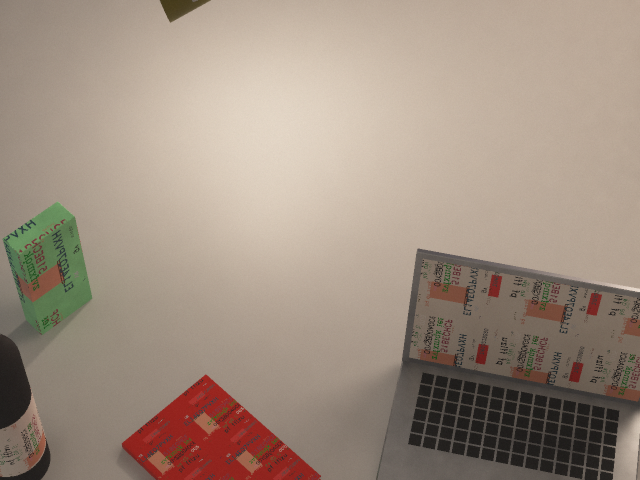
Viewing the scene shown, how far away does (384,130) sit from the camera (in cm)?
207.2

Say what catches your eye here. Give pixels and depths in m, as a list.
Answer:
- laptop [514,376]: 1.772 m

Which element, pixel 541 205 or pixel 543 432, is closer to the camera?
pixel 543 432

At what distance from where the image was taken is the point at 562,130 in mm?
2076

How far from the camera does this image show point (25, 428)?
1.596 metres

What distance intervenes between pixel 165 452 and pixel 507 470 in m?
0.439

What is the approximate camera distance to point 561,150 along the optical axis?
80.73 inches

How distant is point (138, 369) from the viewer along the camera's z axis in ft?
5.902

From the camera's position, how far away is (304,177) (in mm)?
2011

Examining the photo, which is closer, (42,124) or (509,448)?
(509,448)

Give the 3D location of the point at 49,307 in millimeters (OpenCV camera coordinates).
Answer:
(-367, 92, 1803)

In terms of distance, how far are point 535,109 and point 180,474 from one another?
83.3cm

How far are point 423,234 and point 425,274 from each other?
26.5 cm

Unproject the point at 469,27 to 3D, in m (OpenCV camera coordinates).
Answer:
(0.249, -0.354, 2.216)

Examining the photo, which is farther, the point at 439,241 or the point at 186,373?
the point at 439,241

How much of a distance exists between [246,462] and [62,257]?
1.192 ft

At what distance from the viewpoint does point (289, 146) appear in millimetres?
2049

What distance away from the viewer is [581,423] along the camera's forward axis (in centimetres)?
174.0
